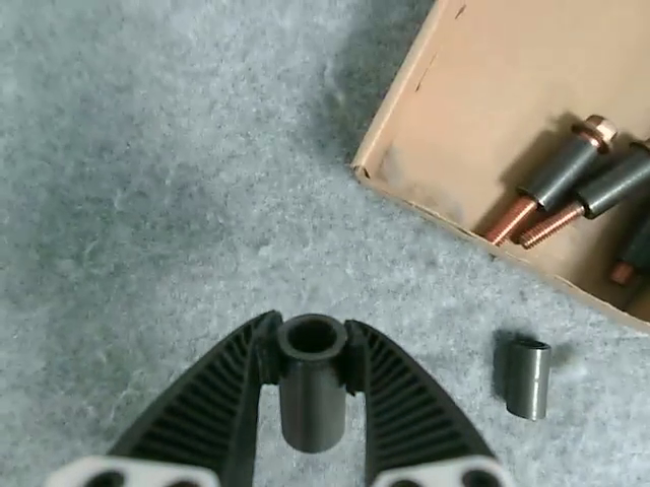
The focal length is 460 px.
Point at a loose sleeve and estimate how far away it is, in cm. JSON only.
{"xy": [528, 377], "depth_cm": 21.4}
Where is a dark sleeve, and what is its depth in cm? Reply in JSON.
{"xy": [311, 396], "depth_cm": 11.2}
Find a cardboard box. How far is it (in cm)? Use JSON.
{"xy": [398, 111], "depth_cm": 19.9}
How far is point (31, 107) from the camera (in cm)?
25.1
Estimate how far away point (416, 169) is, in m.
0.23
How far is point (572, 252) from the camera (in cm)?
22.2
